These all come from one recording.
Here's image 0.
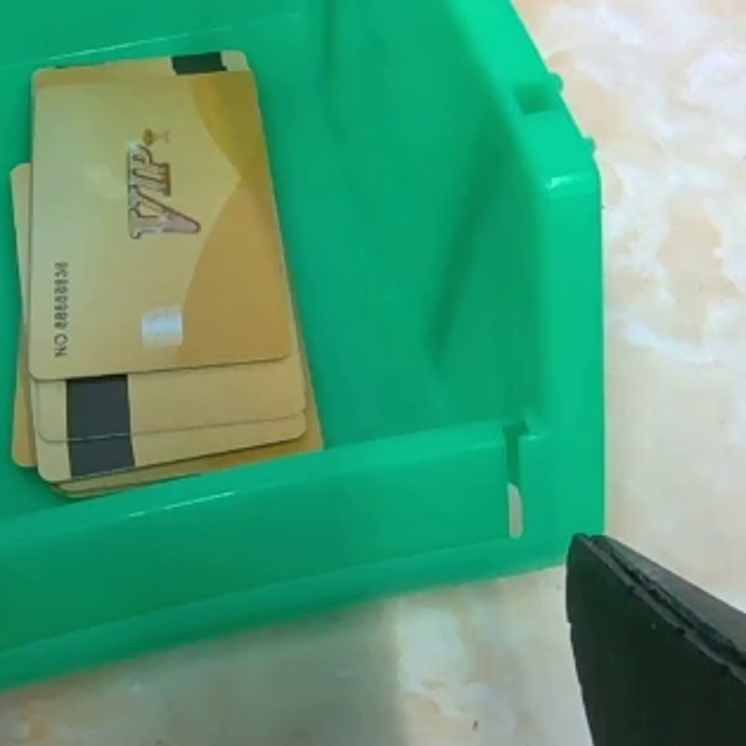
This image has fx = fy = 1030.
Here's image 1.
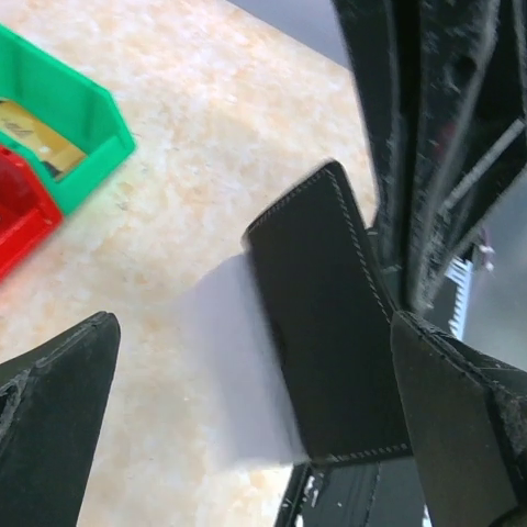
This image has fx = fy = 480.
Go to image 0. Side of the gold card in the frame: left.
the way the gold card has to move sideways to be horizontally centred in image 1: right.
